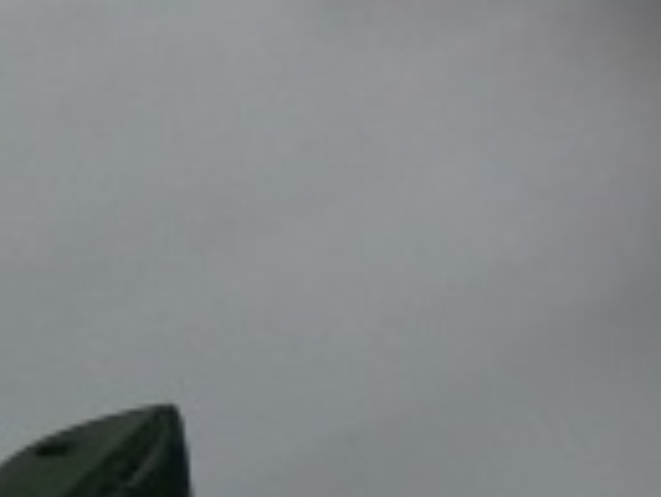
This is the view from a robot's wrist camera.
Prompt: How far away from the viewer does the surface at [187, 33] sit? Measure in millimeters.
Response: 198 mm.

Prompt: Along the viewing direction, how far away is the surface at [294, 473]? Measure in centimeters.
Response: 16.2 cm.

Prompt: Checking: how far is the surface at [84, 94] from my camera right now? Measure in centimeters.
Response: 19.3 cm.

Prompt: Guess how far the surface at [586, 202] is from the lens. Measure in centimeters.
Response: 18.1 cm.

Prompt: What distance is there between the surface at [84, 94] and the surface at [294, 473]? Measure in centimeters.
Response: 7.2 cm.

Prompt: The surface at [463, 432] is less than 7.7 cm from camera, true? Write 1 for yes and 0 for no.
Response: 0

